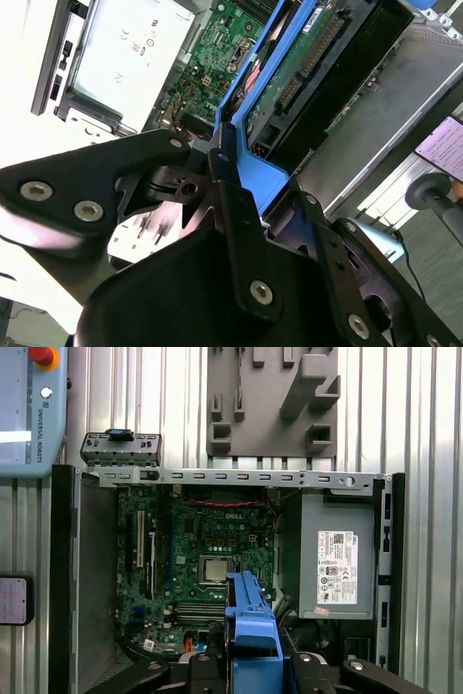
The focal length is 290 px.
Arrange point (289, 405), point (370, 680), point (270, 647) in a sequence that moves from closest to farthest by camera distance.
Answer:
1. point (370, 680)
2. point (270, 647)
3. point (289, 405)

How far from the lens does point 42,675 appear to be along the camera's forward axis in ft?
1.524

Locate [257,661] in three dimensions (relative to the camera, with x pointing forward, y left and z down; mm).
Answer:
(115, -10, 56)

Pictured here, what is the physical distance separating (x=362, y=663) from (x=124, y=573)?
15.79 inches

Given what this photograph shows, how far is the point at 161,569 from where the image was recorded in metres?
0.394

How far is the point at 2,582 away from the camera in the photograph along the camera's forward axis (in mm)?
448

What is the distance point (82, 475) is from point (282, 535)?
277 millimetres

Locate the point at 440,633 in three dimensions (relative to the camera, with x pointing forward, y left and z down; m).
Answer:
(0.464, -0.343, 0.180)

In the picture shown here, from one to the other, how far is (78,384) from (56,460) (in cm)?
13.7

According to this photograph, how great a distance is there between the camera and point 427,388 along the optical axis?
1.507 feet

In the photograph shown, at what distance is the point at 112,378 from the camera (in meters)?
0.461

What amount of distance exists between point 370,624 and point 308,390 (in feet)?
0.925

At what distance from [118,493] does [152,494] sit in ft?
0.170

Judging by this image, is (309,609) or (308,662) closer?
(308,662)

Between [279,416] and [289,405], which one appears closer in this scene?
[289,405]

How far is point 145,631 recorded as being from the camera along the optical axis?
438mm

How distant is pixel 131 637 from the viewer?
1.421 ft

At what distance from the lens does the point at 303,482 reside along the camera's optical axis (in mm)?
287

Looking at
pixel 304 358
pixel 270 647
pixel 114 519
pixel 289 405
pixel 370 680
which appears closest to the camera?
pixel 370 680

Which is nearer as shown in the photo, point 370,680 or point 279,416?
point 370,680

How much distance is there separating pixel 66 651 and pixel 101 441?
9.04 inches

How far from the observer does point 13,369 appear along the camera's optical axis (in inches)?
16.70

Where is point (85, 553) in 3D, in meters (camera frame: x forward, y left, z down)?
(0.315, 0.162, 0.032)
